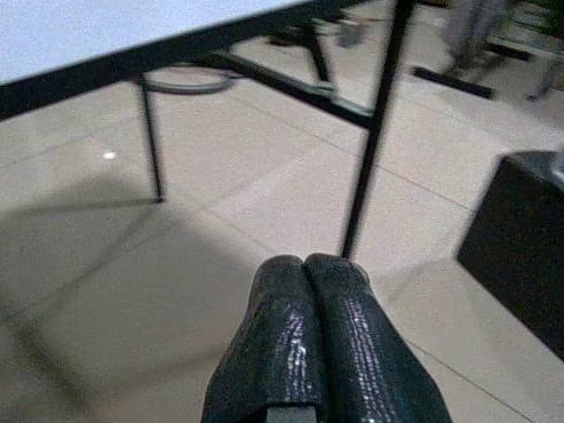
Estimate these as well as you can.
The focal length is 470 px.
* **farther of the surface at (x=468, y=216) and the surface at (x=392, y=54):** surface at (x=468, y=216)
* **the surface at (x=423, y=280) depth value (meters):** 1.097
* **the surface at (x=101, y=57) depth value (meters):** 0.239
* **farther from lens, the surface at (x=482, y=391) or the surface at (x=481, y=317):** surface at (x=481, y=317)
